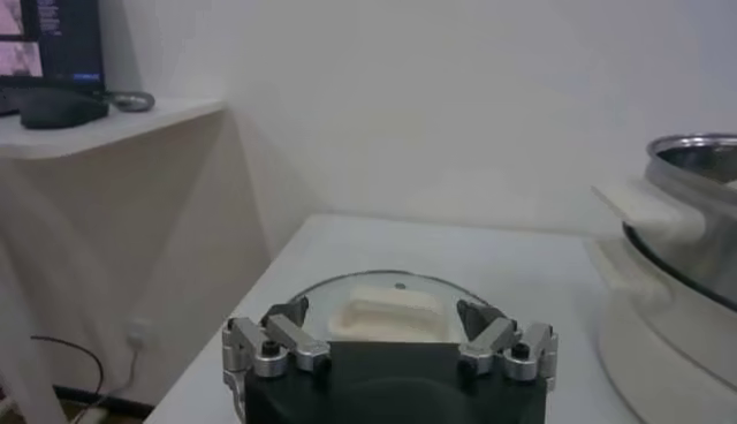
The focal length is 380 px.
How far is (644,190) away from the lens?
0.958ft

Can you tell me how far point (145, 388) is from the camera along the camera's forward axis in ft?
3.711

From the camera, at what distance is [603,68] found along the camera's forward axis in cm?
54.7

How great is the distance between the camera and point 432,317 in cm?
38.1

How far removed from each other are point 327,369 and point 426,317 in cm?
24.9

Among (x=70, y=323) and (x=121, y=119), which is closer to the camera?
(x=121, y=119)

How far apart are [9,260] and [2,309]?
176 mm

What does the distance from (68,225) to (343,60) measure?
0.806 meters

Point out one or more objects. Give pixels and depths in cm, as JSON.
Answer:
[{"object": "lid", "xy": [388, 302], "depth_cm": 38.0}]

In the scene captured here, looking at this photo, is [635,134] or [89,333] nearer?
[635,134]

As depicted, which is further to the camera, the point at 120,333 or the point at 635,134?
the point at 120,333

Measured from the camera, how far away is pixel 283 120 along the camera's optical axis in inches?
27.00

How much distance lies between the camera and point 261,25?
629 millimetres

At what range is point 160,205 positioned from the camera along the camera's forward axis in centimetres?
82.8

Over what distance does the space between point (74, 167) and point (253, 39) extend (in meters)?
0.540

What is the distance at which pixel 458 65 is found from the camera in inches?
23.15

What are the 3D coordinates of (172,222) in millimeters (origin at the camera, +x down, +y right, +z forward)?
(19, -442, 841)

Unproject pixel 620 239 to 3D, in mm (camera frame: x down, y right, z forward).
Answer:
(22, 227, 341)
